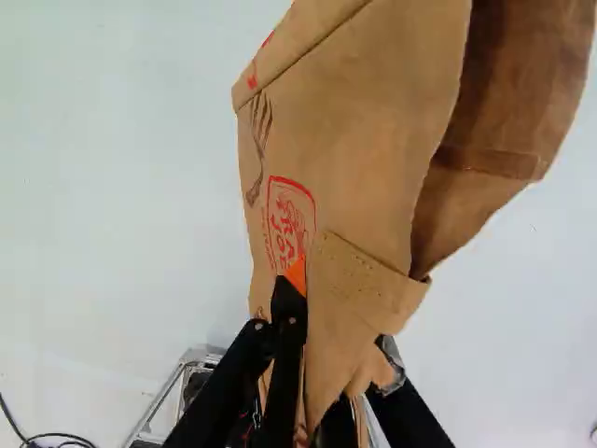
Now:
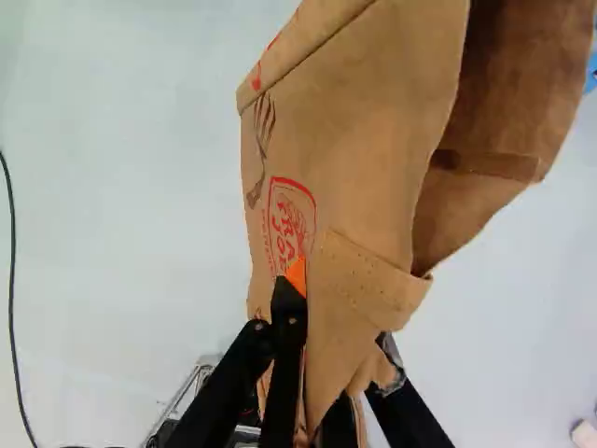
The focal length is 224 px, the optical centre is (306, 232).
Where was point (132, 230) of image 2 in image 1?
[98, 198]
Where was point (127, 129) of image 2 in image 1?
[81, 66]
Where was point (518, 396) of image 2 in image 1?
[544, 395]
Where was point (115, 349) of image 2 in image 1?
[91, 337]
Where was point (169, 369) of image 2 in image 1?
[153, 359]
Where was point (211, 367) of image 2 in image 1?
[197, 363]
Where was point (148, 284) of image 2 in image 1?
[122, 264]
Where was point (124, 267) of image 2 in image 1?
[92, 244]
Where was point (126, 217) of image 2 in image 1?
[88, 183]
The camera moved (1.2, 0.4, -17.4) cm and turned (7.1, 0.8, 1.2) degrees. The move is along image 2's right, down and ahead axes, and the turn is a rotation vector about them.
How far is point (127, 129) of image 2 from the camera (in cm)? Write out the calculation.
Match in image 1: (81, 66)
Lens distortion: too large to triangulate
Depth by eye ≈ 83.1 cm
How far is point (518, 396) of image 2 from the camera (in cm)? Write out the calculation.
Match in image 1: (544, 395)
Lens distortion: too large to triangulate
Depth by eye ≈ 91.7 cm
